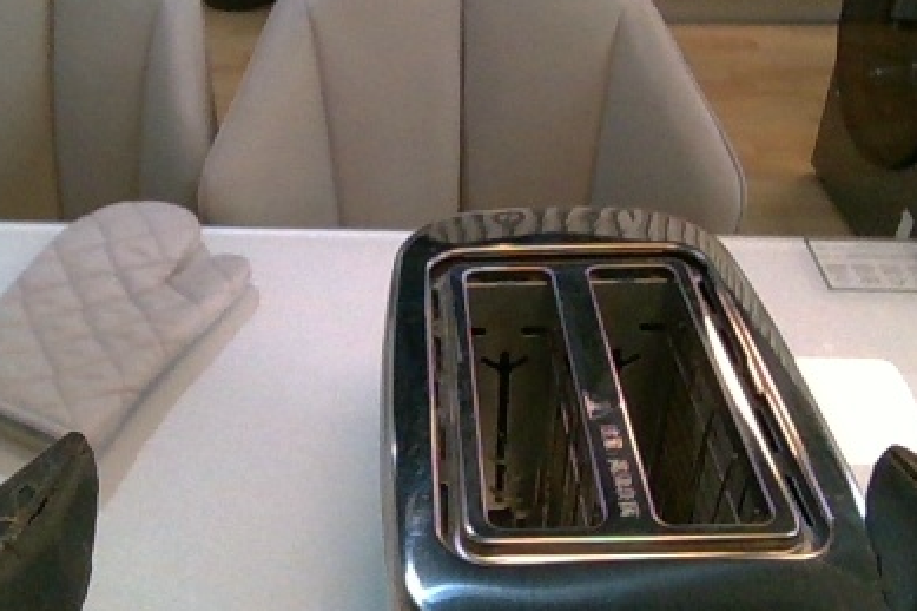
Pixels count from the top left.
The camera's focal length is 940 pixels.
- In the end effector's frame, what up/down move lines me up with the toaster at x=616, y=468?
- Shift 147 mm down.
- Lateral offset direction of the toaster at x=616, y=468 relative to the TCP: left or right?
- It's right for the toaster at x=616, y=468.
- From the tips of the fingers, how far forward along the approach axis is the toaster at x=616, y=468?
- Estimated 162 mm.
